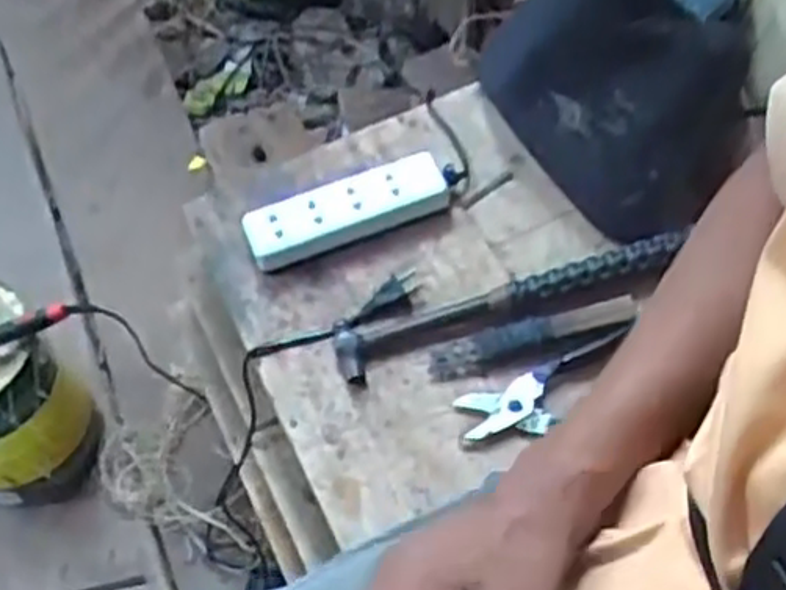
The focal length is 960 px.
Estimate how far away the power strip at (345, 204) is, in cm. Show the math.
Edges: (248, 246), (445, 175)
Real size parallel to the image plane ≈ 17.5 cm
Apparent size = √((445 − 248)² + (246 − 175)²) = 209 px
Depth = focal length × real size / apparent size = 960 × 17.5 / 209 = 80.4 cm
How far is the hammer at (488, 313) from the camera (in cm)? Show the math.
Edges: (335, 360), (674, 257)
Real size parallel to the image plane ≈ 28.2 cm
Apparent size = √((674 − 335)² + (360 − 257)²) = 354 px
Depth = focal length × real size / apparent size = 960 × 28.2 / 354 = 76.5 cm
